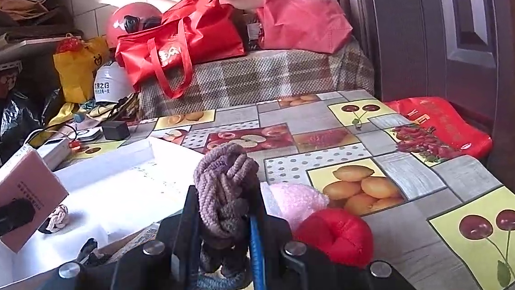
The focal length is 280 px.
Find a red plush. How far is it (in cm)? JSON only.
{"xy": [335, 231], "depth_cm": 19.1}
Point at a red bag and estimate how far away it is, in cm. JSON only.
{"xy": [195, 31], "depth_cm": 79.8}
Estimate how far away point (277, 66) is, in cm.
79.9
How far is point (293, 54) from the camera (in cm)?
77.2
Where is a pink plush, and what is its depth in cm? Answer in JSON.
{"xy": [297, 200], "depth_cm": 25.5}
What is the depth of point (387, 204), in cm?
26.1
